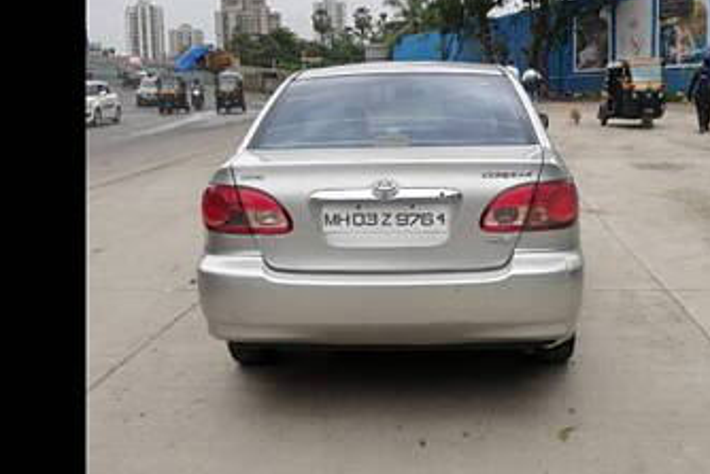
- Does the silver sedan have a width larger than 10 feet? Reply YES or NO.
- NO
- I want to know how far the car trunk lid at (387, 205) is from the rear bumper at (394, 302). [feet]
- 1.4 feet
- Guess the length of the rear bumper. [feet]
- 5.3 feet
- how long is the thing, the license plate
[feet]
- 1.8 feet
